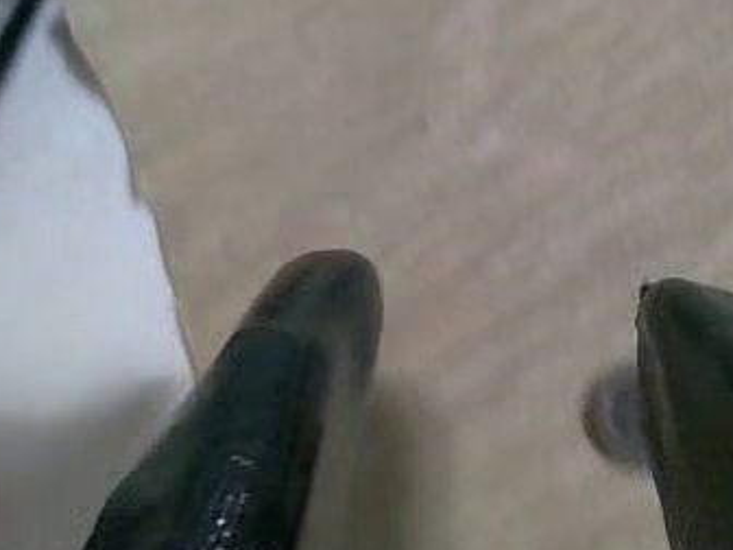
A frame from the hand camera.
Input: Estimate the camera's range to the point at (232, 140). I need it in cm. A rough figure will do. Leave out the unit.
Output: 23
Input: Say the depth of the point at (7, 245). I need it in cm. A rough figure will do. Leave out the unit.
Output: 25
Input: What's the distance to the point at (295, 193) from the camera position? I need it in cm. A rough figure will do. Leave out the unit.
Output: 21
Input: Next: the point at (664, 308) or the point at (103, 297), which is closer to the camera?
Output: point at (664, 308)
